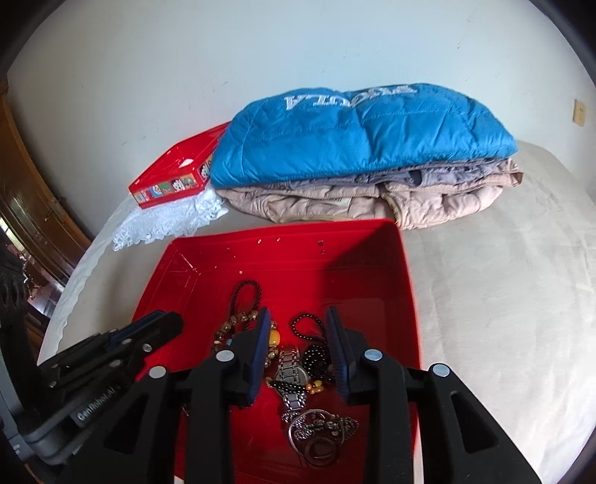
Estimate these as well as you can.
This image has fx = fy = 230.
Let me check the distance from pixel (127, 292) to the jewelry near (298, 368).
=> They're about 13.1 inches apart.
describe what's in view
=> A black gripper is over a red tray holding beaded and metal jewelry, with a folded stack topped by a blue quilted item and a smaller red box behind it on a pale covered surface.
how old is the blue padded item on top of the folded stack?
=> can't tell from the photo
Are the camera and pixel (127, 292) separated by more than 30 inches?
=> No.
Could you estimate how far pixel (167, 112) is from the camera?
=> Approximately 19.6 inches.
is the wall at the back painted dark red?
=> no, it's a pale whitish color
Which is the far one, the jewelry near (298, 368) or pixel (361, 105)?
=> Pixel (361, 105).
